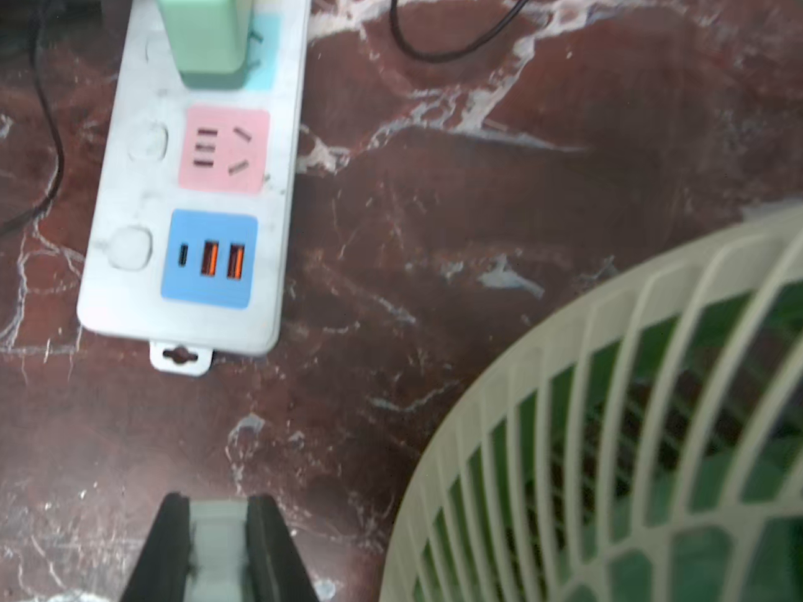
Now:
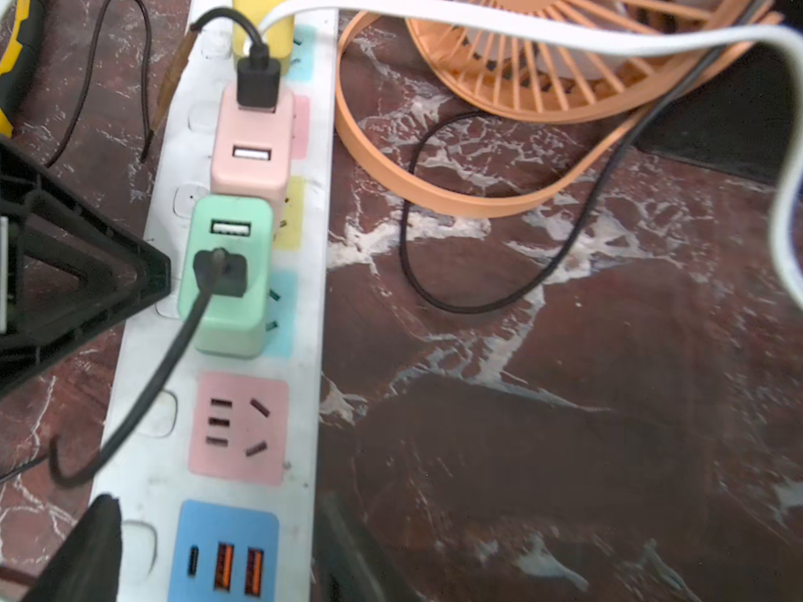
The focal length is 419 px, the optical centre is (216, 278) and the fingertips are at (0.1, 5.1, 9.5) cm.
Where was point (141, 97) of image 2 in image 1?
out of view
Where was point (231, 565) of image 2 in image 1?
[216, 257]
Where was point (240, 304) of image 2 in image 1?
out of view
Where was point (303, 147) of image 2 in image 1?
out of view
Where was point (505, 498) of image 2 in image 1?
[475, 227]
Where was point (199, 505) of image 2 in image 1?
[188, 212]
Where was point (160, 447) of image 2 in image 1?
[153, 169]
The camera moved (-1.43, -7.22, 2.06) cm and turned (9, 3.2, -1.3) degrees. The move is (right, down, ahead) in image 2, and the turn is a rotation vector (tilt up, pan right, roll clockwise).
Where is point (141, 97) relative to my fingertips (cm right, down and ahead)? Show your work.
Match in image 1: out of view, so can't triangulate
Depth ≈ 24.0 cm
Right of the camera ≈ -4.3 cm
Down from the camera ≈ -9.7 cm
From the fingertips = (right, down, depth) - fingertips = (-4.3, -9.7, 24.0) - (0.1, 5.1, 9.5) = (-4.4, -14.8, 14.5) cm
Is that point where the fingertips would close? no
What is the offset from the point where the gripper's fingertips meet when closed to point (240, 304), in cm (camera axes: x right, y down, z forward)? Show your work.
Match in image 1: out of view, so can't triangulate
Depth ≈ 12.1 cm
Right of the camera = (x - centre x) × depth / focal length = (240 - 216) × 12.1 / 419 = 0.7 cm
Down from the camera = (y - centre y) × depth / focal length = (304 - 278) × 12.1 / 419 = 0.8 cm
From the fingertips = (right, down, depth) - fingertips = (0.7, 0.8, 12.1) - (0.1, 5.1, 9.5) = (0.6, -4.3, 2.6) cm
Is that point where the fingertips would close? no
